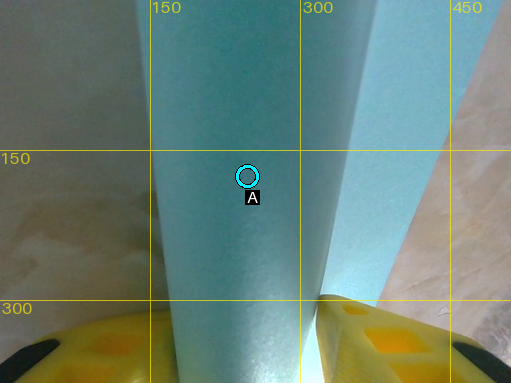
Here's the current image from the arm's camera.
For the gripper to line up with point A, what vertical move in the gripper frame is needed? Up: 0.051 meters
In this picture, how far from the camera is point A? About 0.054 meters
